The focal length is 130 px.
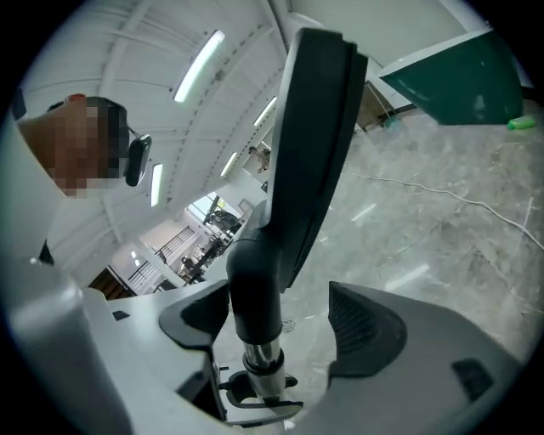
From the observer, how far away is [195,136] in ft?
7.473

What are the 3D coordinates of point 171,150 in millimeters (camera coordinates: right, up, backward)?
(-2305, 1491, -2203)

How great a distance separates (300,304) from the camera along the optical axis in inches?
28.40

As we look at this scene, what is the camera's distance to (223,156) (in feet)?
14.696

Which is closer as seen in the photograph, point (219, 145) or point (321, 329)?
point (321, 329)

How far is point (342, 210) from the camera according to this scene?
1.083 metres

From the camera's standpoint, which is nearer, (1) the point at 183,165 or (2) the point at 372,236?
(2) the point at 372,236

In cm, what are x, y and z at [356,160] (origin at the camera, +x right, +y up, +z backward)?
(117.5, 83.4, -158.3)

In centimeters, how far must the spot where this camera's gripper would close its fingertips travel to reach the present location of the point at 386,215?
86.9

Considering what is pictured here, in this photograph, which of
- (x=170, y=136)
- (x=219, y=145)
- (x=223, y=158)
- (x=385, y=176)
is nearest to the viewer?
(x=385, y=176)

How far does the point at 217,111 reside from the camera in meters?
2.442

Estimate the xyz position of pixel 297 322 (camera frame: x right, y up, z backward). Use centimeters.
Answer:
(13.4, -61.3, -62.4)

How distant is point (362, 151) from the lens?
5.253 ft

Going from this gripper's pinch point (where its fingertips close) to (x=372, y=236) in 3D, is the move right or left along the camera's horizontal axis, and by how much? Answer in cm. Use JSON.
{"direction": "right", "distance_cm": 57.3}

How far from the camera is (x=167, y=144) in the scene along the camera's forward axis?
1.964m

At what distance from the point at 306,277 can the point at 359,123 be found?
3.081 metres

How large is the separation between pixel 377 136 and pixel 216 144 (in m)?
4.129

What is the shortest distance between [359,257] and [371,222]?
26.3 centimetres

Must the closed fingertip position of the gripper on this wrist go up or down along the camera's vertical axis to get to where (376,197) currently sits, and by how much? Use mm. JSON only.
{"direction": "up", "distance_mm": 204}

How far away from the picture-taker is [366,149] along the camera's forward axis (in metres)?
1.525

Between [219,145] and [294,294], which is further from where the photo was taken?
[219,145]

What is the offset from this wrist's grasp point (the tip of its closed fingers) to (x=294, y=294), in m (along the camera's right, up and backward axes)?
(0.146, -0.495, -0.727)

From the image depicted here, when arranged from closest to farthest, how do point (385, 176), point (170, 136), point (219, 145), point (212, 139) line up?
point (385, 176), point (170, 136), point (212, 139), point (219, 145)

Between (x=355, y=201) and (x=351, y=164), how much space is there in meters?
1.015

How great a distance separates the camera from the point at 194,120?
2076 mm

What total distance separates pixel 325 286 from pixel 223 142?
4.693m

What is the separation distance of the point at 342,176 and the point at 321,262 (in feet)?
4.343
